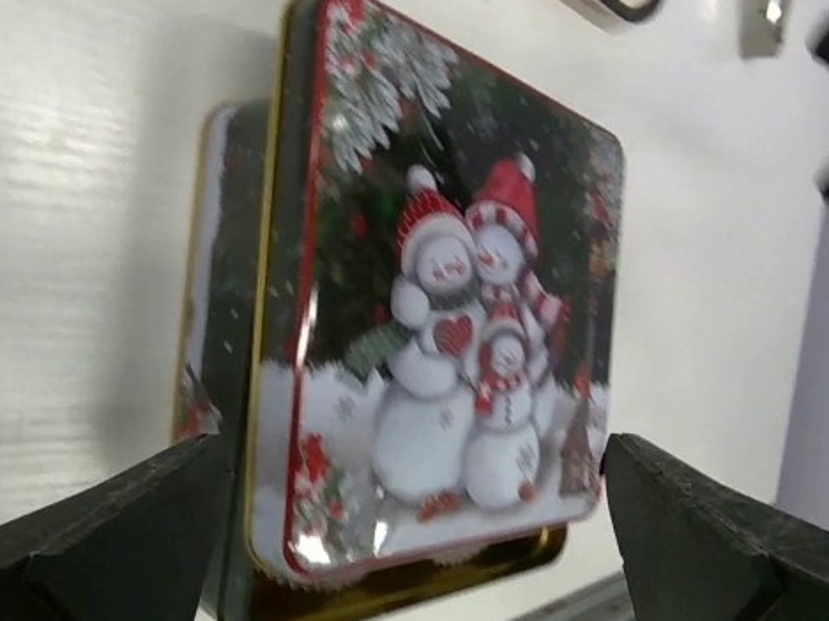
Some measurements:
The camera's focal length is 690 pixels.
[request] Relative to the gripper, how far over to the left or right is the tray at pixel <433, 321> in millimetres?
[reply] 4 mm to the right
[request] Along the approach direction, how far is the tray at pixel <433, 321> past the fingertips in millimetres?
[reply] 72 mm
